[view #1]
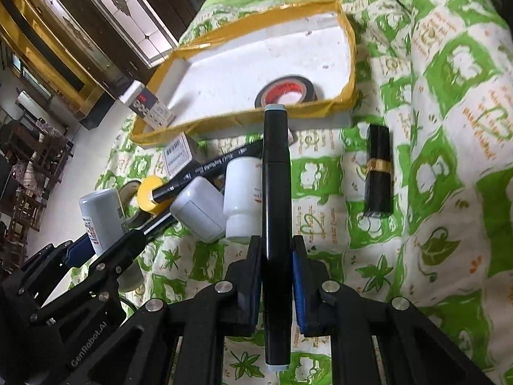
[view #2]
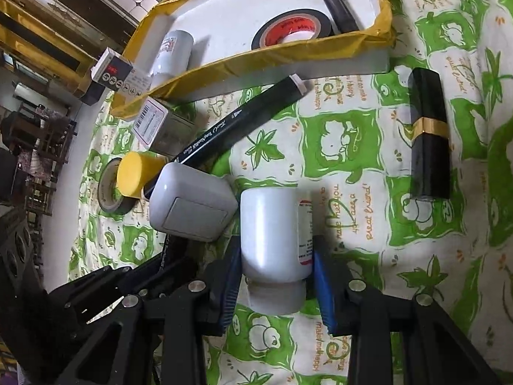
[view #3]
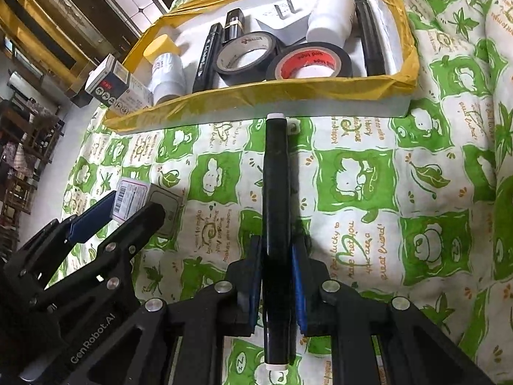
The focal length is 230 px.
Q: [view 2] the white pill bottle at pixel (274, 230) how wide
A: 1.3 inches
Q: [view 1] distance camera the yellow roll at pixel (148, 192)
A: 8.4 inches
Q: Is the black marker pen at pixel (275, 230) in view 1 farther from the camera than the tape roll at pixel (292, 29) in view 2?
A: No
